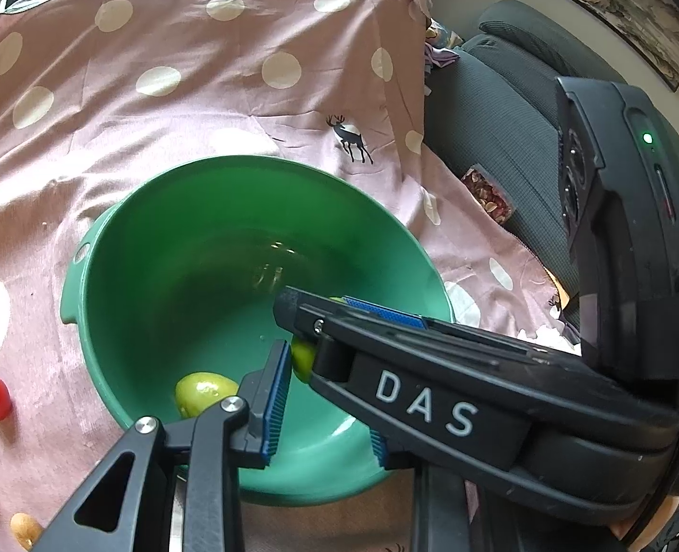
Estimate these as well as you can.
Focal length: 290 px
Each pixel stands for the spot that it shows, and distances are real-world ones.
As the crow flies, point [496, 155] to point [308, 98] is 16 in.
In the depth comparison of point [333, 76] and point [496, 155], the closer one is point [333, 76].
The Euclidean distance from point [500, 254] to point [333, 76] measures 18 in.
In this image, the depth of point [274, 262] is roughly 9 in.
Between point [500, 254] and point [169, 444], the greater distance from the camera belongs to point [500, 254].
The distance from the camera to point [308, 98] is 16 in.
